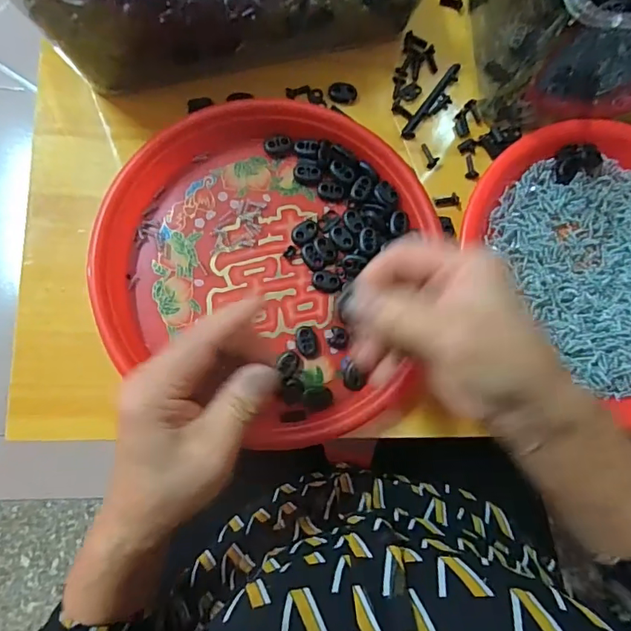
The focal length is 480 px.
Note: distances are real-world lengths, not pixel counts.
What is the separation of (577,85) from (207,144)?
0.29 metres

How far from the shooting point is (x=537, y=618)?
20.0cm

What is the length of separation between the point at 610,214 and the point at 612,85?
0.10 metres

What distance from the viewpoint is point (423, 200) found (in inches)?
13.66

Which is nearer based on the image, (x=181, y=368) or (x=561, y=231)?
(x=181, y=368)

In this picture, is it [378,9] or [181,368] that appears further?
[378,9]

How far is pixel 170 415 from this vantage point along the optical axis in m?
0.23

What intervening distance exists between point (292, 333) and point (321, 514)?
130 millimetres

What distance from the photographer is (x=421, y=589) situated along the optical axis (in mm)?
217

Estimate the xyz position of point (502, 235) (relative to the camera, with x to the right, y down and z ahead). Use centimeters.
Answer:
(14.3, -6.1, 37.1)

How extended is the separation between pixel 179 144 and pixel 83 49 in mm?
79

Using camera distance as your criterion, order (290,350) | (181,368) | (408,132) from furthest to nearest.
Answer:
1. (408,132)
2. (290,350)
3. (181,368)

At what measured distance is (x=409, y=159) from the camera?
1.252ft

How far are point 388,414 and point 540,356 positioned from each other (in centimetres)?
15.0

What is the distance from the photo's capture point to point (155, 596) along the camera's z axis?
27.9cm

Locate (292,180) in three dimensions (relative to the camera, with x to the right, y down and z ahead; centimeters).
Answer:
(-1.7, -10.2, 36.4)

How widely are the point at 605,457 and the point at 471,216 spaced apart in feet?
0.61

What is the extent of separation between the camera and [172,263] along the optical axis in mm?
347

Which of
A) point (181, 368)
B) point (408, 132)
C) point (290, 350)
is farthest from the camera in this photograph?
point (408, 132)

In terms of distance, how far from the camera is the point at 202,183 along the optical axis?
35.7cm

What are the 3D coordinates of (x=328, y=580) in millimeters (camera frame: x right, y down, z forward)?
(6, 123, 224)

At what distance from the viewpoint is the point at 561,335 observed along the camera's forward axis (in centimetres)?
36.0
